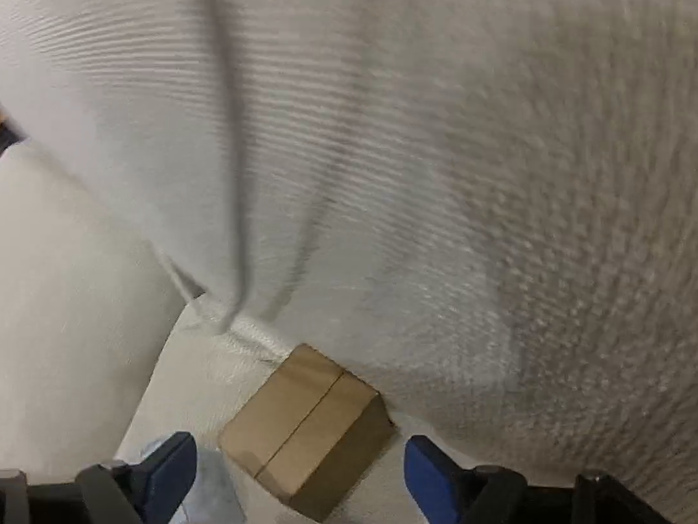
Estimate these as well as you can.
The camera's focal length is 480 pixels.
To bring the seat cushion at pixel (48, 317) to the brown cardboard box at pixel (315, 425), is the motion to the right or to the left in the image?
right

Does the brown cardboard box at pixel (315, 425) measure under 180 millimeters across?
yes

Answer farther or closer: relative to the camera, which way must the brown cardboard box at pixel (315, 425) move to reach the seat cushion at pixel (48, 317)?
farther

is the seat cushion at pixel (48, 317) down or up from the brown cardboard box at pixel (315, 425) in the frame
up

